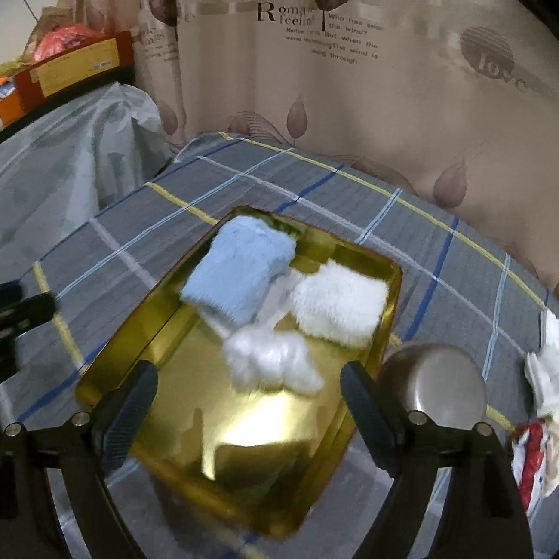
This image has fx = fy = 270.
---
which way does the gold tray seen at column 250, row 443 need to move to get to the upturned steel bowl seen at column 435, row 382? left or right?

right

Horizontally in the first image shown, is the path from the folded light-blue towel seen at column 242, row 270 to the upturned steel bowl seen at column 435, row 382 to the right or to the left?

right

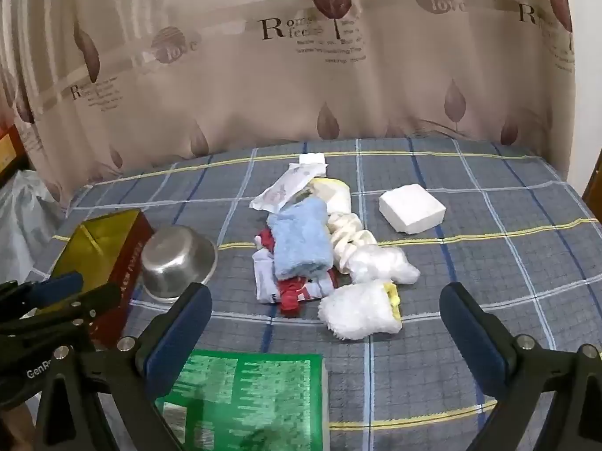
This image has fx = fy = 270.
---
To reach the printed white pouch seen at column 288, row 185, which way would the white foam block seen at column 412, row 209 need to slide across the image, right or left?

left

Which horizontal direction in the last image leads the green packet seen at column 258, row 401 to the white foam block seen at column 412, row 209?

right

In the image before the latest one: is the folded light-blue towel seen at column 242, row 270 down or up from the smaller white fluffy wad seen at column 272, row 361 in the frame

up

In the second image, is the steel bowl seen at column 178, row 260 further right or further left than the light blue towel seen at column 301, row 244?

left

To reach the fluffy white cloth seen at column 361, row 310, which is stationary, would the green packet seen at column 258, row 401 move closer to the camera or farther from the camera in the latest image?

farther

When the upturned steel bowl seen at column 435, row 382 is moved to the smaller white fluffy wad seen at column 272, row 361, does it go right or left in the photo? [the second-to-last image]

left

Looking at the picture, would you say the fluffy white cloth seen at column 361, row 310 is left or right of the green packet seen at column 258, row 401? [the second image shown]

right

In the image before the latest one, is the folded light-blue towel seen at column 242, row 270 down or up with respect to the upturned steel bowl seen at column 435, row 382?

up

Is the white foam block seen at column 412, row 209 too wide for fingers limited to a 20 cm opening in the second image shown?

nope

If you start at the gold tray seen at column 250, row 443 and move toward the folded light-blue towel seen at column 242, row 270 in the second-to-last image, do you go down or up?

up

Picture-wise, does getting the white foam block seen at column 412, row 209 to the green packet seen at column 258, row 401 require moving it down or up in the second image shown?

down

